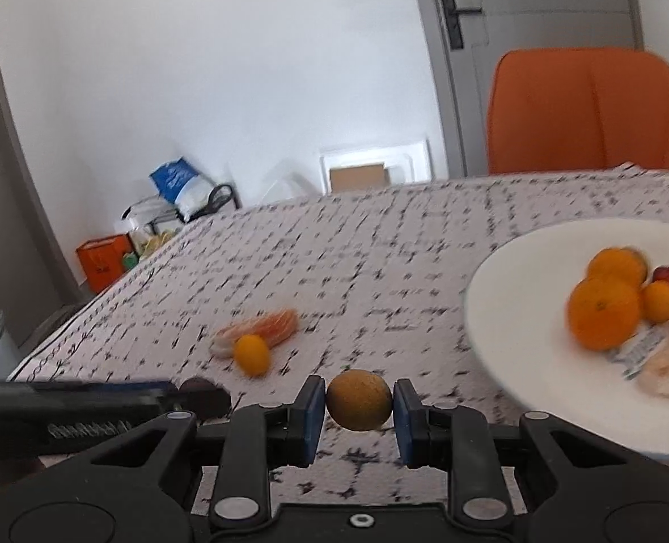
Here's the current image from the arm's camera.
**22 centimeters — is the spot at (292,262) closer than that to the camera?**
No.

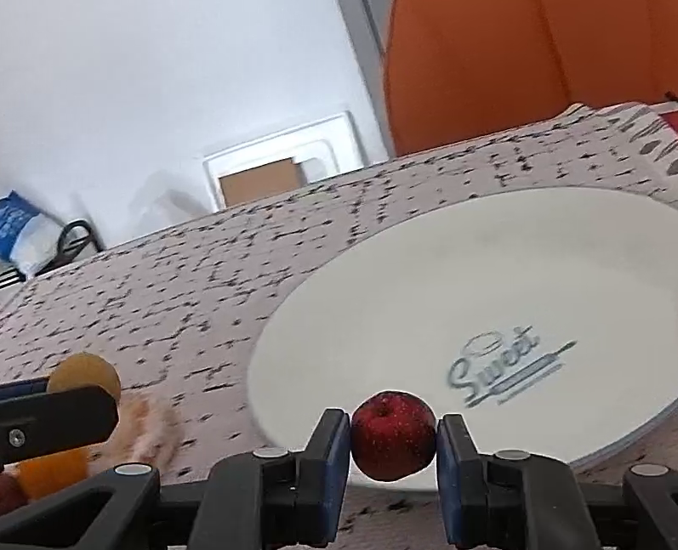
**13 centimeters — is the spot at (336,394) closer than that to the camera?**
No.

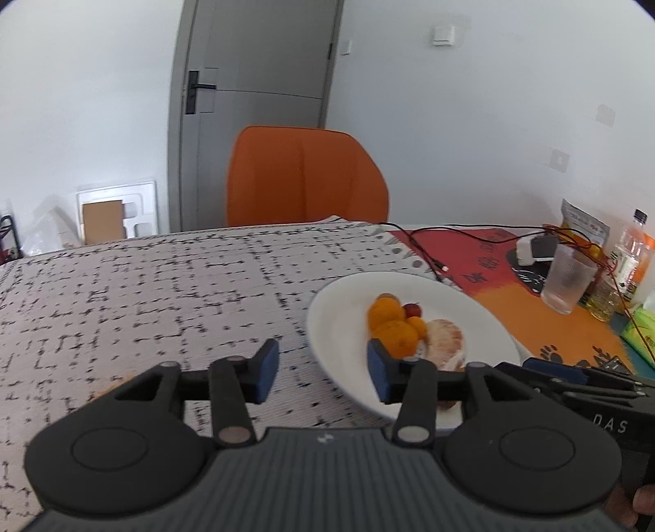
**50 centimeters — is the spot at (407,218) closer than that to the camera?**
No.

